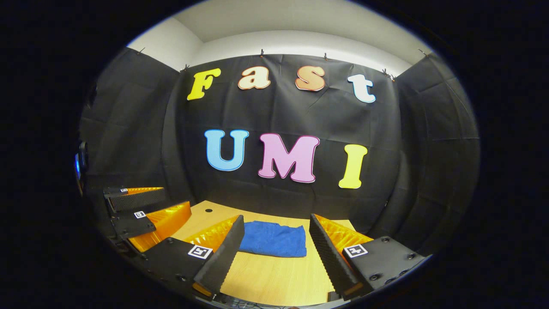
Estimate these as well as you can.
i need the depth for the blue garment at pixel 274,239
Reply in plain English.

The z-distance from the camera to the blue garment at pixel 274,239 is 57.5 centimetres.

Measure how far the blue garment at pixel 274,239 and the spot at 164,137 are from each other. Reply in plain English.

The spot at 164,137 lies at a distance from the blue garment at pixel 274,239 of about 119.1 centimetres.

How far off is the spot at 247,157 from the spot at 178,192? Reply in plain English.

The spot at 247,157 lies at a distance from the spot at 178,192 of about 75.8 centimetres.

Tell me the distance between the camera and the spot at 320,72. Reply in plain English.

The photo places the spot at 320,72 at a depth of 73.7 centimetres.

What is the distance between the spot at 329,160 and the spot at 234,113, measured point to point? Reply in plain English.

The segment joining the spot at 329,160 and the spot at 234,113 has a length of 69.2 centimetres.

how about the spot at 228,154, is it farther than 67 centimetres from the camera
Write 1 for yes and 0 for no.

1

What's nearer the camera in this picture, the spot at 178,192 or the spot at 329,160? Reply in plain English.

Between the spot at 329,160 and the spot at 178,192, the nearer to the camera turns out to be the spot at 329,160.

